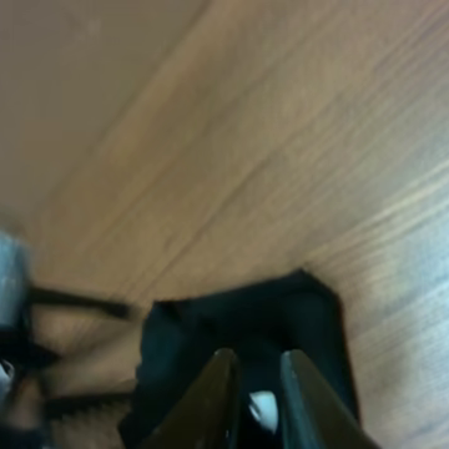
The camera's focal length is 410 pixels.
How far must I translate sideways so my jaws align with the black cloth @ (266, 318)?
right by 0.6 cm
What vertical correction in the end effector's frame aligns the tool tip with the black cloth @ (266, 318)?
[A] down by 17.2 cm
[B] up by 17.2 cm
[A] down by 17.2 cm
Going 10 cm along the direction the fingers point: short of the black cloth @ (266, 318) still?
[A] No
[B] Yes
[B] Yes
